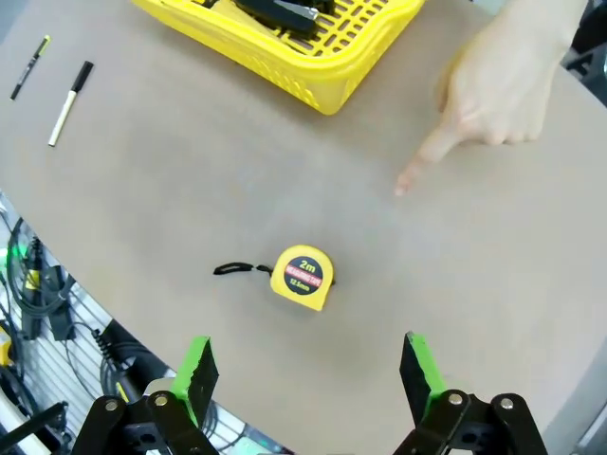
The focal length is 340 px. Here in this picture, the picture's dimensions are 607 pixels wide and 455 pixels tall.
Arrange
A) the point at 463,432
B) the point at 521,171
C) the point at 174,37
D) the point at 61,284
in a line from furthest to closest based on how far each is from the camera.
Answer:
1. the point at 61,284
2. the point at 174,37
3. the point at 521,171
4. the point at 463,432

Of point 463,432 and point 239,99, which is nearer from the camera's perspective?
point 463,432

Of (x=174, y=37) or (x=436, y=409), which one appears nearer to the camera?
(x=436, y=409)

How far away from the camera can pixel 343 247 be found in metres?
0.356

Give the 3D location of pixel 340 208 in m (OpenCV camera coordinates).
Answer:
(0.039, -0.029, 0.356)

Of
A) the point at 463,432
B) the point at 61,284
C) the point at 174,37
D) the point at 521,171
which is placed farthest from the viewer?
the point at 61,284

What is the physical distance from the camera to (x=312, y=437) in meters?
0.360

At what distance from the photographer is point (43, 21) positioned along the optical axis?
0.421 metres

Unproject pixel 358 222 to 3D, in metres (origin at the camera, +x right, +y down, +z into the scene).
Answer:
(0.057, -0.014, 0.354)

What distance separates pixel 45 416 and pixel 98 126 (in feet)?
1.645

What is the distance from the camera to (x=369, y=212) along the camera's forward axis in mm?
353

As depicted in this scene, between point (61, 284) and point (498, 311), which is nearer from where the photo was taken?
point (498, 311)

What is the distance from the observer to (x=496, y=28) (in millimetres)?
189

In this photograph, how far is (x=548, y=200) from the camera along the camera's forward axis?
0.328 m

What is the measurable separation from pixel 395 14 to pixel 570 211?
327 mm

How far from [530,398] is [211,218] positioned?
0.446 m

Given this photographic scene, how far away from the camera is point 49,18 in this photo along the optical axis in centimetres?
41.8

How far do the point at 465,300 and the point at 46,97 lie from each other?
25.88 inches

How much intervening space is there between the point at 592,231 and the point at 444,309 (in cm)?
22.5

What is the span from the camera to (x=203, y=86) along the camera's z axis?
0.375m

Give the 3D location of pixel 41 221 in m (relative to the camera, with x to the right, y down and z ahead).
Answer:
(-0.390, -0.021, 0.408)

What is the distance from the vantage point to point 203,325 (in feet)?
1.229

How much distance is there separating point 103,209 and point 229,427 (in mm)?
407
